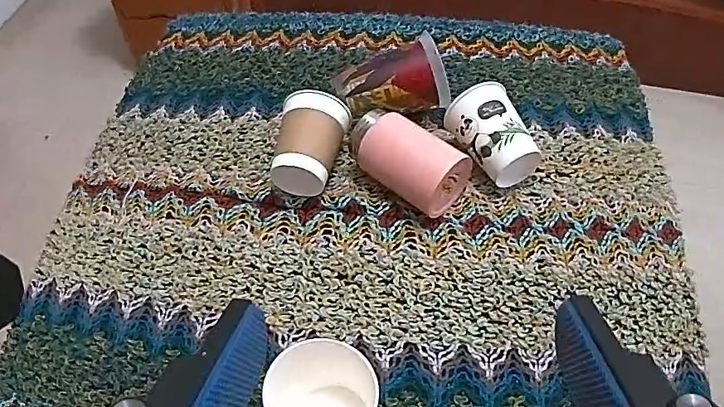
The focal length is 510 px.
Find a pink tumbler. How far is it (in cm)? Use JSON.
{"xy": [411, 159], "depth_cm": 44.7}
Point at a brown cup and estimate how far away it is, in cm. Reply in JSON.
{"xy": [308, 142], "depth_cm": 45.7}
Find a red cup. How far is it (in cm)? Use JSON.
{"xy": [393, 81], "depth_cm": 51.1}
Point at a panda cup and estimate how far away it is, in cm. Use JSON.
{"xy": [492, 133], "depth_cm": 46.9}
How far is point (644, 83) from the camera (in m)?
1.60
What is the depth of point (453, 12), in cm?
147.0
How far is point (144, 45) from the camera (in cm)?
151.4
